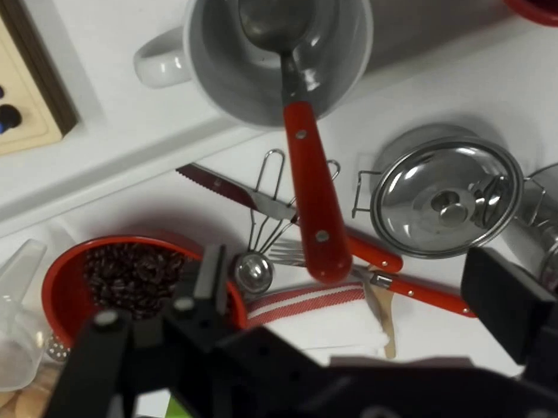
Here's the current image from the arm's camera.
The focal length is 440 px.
dist the handle at pixel (317, 192) to the lidded pan at pixel (444, 198)? about 6.3 inches
What's the distance to the red bowl at pixel (76, 293) from the camera position? about 14.5 inches
Which is farther away in this picture, the spot at (166, 107) or the handle at pixel (317, 192)? the spot at (166, 107)
depth of the lidded pan at pixel (444, 198) about 11.6 inches
Estimate the camera's range to the spot at (284, 124). about 8.2 inches
